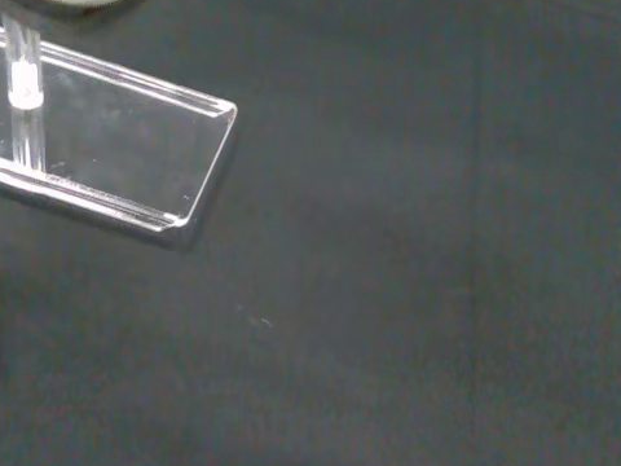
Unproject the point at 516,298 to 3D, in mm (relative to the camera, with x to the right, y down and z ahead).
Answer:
(101, 32, 393)

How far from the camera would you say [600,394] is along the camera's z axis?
0.37 meters

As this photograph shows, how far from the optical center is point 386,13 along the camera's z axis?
533 mm

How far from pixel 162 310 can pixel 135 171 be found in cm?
8.2

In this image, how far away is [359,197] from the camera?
41.4cm

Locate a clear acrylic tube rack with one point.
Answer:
(60, 136)

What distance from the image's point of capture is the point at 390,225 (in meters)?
0.41

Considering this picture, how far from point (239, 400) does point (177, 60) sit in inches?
8.58

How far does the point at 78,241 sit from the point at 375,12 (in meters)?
0.28

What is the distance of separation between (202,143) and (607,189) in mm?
234

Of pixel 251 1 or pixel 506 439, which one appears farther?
pixel 251 1

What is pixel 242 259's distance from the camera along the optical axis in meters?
0.37

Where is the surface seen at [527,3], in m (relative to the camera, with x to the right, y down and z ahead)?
(0.155, -0.165, 0.582)

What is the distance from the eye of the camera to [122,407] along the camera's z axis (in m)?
0.31

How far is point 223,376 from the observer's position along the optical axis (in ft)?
1.07

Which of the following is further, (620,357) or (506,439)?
(620,357)

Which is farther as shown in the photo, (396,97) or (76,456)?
(396,97)

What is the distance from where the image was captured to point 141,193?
37.8 cm
